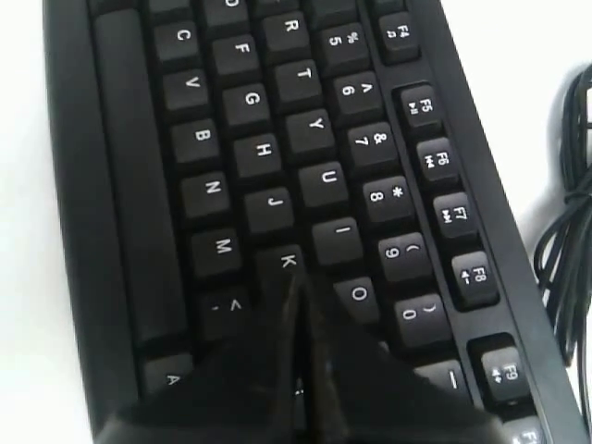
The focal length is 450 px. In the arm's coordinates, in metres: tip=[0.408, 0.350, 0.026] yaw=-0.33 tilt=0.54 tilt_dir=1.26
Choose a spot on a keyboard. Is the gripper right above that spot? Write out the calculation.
Keyboard: pixel (243, 142)
Going straight down, the gripper lands at: (299, 325)
Error right in the picture: about -0.019 m
Error up in the picture: about 0.059 m
Picture right, in the arm's axes = (cos(yaw), sin(yaw)) = (cos(-0.33), sin(-0.33)) = (0.946, -0.324)
Picture up, in the arm's axes = (-sin(yaw), cos(yaw)) = (0.324, 0.946)
Move = error right * picture right + error up * picture up = -0.019 * (0.946, -0.324) + 0.059 * (0.324, 0.946) = (0.001, 0.062) m
Goal = tip + move = (0.408, 0.350) + (0.001, 0.062) = (0.409, 0.412) m
Length of the move = sqrt(0.001^2 + 0.062^2) = 0.062 m
Lined up (within 0.02 m)? 0.062 >= 0.02, so no
